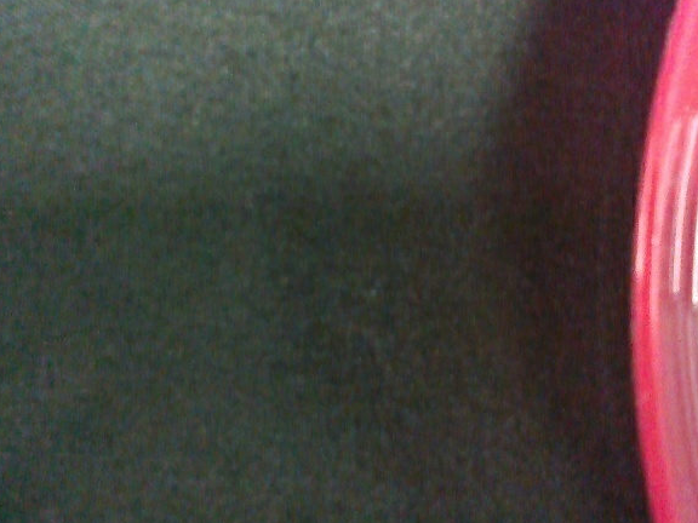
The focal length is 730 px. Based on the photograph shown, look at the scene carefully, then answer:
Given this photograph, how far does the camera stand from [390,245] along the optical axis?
8.7 centimetres

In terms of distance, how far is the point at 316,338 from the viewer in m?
0.087

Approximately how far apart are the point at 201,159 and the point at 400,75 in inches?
1.00

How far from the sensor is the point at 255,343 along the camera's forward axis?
87 millimetres

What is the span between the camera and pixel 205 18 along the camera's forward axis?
87mm

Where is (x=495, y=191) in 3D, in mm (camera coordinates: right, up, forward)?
(17, 8, 87)

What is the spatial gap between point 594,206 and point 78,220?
0.199 feet

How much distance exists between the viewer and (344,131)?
0.285ft

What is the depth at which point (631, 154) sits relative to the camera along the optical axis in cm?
8.6

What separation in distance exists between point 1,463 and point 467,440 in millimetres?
55

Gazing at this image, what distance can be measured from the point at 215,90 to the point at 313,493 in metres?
0.049

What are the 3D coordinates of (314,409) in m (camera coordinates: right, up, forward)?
(-0.004, -0.018, 0.087)

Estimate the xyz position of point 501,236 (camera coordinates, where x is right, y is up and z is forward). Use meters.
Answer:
(0.018, 0.003, 0.087)

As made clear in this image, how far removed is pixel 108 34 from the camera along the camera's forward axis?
88 millimetres

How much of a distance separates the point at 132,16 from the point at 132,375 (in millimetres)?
42

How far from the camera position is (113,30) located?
0.088 metres

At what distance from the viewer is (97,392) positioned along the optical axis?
0.087 m
